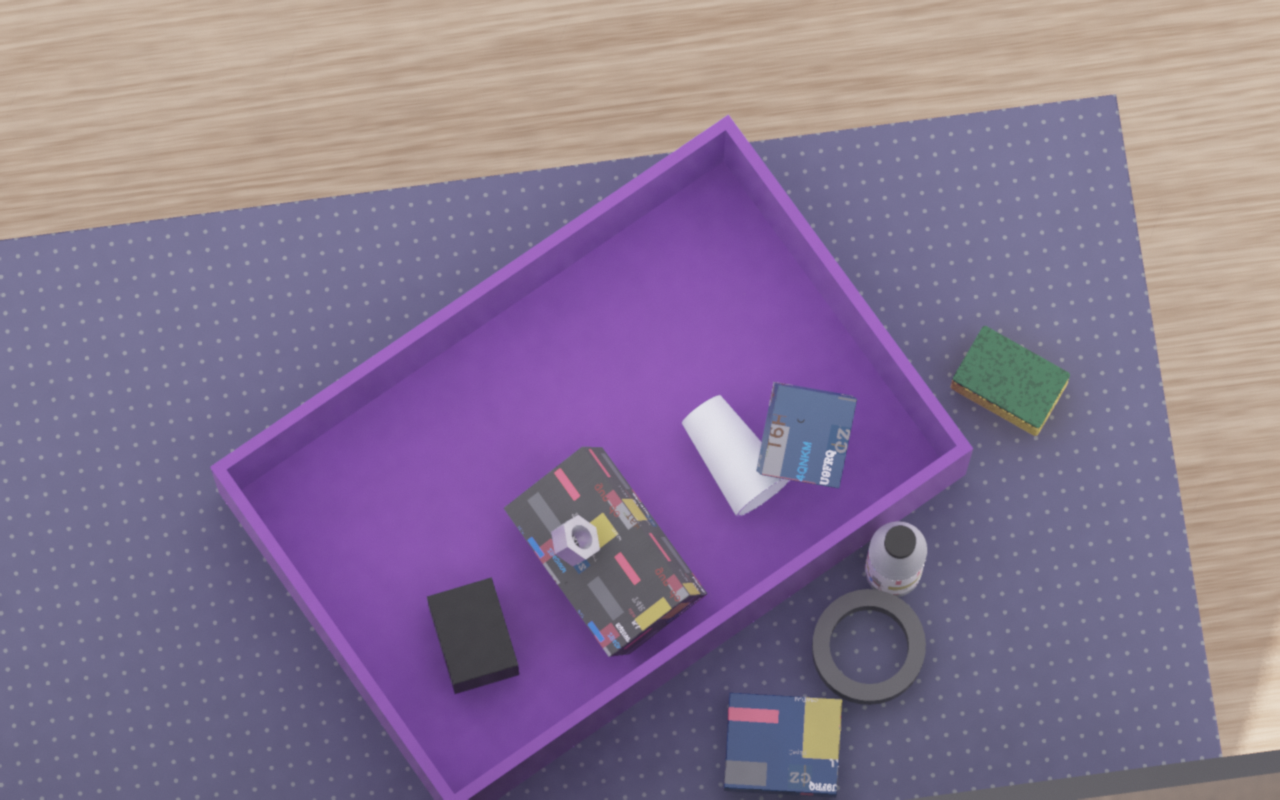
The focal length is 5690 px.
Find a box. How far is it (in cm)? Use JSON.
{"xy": [473, 635], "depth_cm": 540.0}
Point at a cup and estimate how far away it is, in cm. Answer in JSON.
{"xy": [731, 455], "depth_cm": 543.5}
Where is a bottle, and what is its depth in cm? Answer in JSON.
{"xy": [896, 558], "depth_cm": 534.4}
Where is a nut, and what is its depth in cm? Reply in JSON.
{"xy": [581, 535], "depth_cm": 538.6}
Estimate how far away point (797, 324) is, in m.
5.525
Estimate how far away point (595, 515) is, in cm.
539.6
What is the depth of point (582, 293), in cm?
553.1
